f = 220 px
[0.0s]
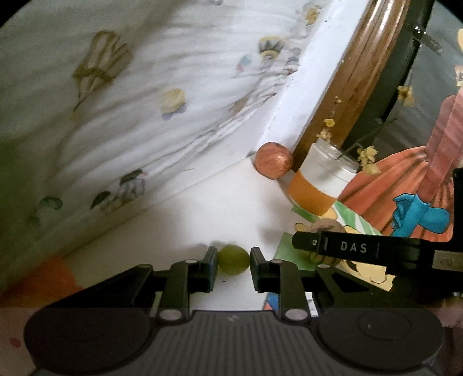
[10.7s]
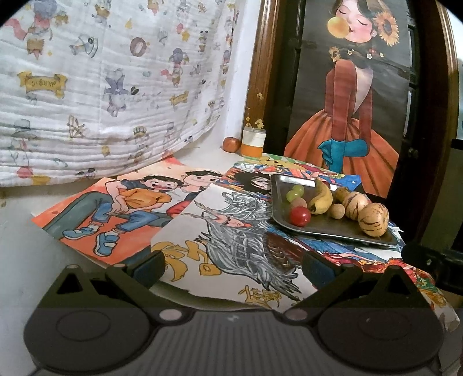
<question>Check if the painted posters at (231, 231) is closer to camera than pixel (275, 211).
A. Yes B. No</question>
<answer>A</answer>
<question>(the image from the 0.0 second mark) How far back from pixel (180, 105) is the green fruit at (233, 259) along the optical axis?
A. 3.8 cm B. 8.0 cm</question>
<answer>A</answer>
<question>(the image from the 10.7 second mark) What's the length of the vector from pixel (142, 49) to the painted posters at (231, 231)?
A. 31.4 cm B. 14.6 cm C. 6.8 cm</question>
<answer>A</answer>
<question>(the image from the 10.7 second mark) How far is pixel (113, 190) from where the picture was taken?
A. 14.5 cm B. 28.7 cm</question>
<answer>B</answer>
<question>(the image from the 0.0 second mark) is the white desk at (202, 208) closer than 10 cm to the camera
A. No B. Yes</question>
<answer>A</answer>
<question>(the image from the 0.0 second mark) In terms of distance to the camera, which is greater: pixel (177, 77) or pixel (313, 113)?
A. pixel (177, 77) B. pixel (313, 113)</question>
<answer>B</answer>
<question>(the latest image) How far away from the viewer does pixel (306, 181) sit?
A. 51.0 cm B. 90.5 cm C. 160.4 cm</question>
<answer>A</answer>
